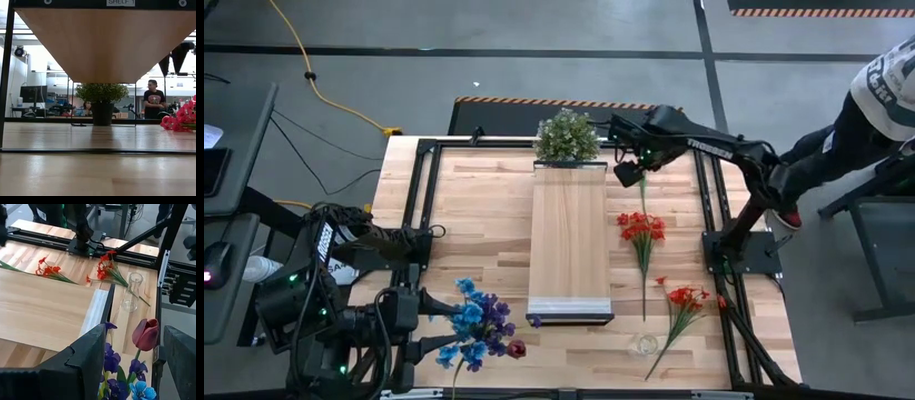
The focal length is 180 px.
The gripper's remaining advance to be level with the blue blooms located at 139,388 is 7.1 cm.
In the photo, the dark red bloom located at 146,333 is found to the right of the gripper.
To aim the arm at the blue blooms located at 139,388, jog it 1.3 cm right and 11.7 cm down.
